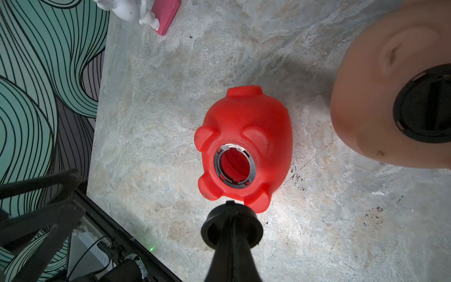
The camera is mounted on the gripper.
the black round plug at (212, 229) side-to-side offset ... 0.010 m to the left
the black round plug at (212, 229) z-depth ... 0.091 m
